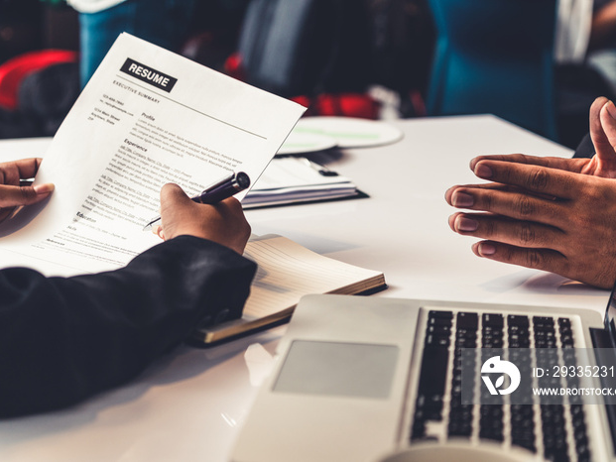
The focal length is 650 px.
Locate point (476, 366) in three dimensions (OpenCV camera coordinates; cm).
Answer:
(12, 10, 47)

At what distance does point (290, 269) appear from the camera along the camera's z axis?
694 mm

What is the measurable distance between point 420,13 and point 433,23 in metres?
0.12

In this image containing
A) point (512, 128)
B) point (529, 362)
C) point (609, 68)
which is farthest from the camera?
point (609, 68)

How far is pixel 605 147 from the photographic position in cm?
78

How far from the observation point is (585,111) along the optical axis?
231 cm

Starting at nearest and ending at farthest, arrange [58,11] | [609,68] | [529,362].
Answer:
[529,362] < [609,68] < [58,11]

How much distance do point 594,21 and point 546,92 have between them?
0.98 metres

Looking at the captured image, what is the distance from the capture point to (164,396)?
0.50m

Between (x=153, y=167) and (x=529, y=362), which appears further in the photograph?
(x=153, y=167)

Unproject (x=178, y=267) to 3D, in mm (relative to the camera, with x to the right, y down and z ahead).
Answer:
(-113, 32, 565)

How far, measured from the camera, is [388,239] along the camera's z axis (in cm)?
83

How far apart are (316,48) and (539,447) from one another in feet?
5.38

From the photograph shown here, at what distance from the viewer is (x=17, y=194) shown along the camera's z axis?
0.77 metres

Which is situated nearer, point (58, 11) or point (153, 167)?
point (153, 167)

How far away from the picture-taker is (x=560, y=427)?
1.33ft

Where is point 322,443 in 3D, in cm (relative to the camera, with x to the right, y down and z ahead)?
(1, 13, 40)

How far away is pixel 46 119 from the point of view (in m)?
2.71

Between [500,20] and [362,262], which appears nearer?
[362,262]

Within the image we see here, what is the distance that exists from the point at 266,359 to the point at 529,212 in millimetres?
331

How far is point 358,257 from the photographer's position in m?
0.77

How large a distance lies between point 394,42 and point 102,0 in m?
1.63

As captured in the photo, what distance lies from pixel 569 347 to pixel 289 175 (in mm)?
602
